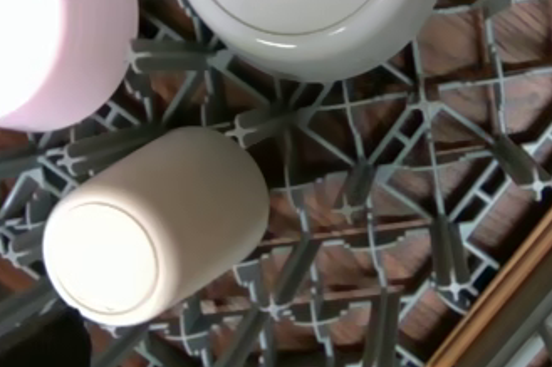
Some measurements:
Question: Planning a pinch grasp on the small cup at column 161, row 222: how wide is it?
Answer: I'd estimate 6.2 centimeters.

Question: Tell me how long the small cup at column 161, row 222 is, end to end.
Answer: That's around 10.4 centimeters.

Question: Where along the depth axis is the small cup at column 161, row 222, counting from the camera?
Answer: 20.2 centimeters.

